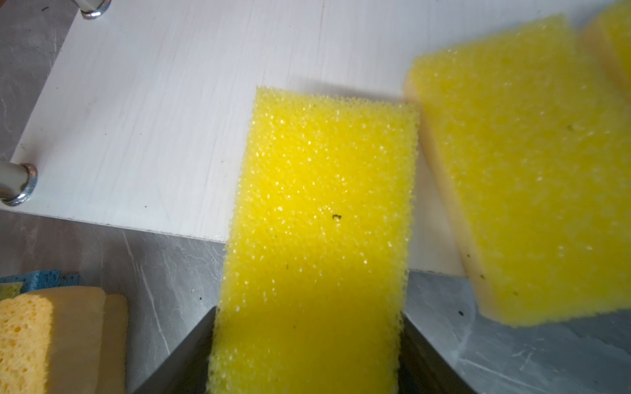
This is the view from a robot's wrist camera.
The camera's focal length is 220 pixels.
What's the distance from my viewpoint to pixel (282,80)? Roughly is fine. 15 centimeters
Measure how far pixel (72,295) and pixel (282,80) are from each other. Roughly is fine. 19 centimeters
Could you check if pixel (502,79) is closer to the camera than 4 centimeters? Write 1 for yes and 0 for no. 0
